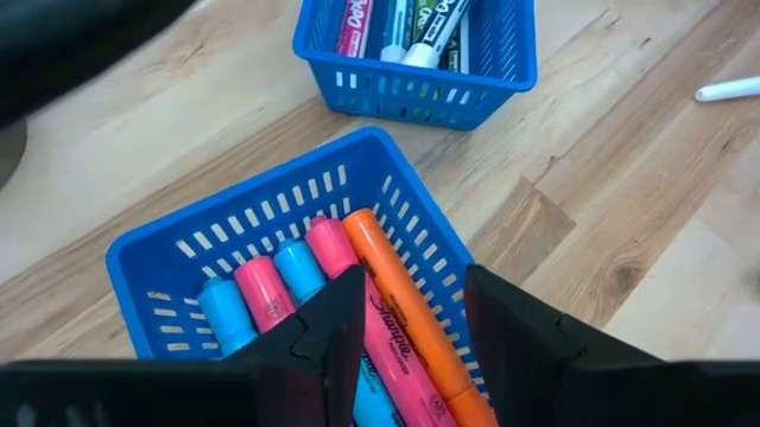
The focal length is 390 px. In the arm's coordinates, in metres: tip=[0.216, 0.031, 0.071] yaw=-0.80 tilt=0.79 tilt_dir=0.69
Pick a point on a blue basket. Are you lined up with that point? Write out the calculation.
Blue basket: at (156, 256)
Where the gripper would land if lowered vertically: (396, 321)
Offset right in the image ≈ -0.092 m
Offset up in the image ≈ 0.018 m
Image right, in the arm's axes = (cos(yaw), sin(yaw)) = (cos(-0.80), sin(-0.80)) = (0.697, -0.717)
Image up, in the arm's axes = (-sin(yaw), cos(yaw)) = (0.717, 0.697)
Move = offset right * image right + offset up * image up = -0.092 * (0.697, -0.717) + 0.018 * (0.717, 0.697) = (-0.051, 0.079) m
New position = tip + move = (0.216, 0.031) + (-0.051, 0.079) = (0.165, 0.110) m
Distance to move = sqrt((-0.051)^2 + 0.079^2) = 0.094 m
Lined up (within 0.02 m)? 0.094 >= 0.02, so no
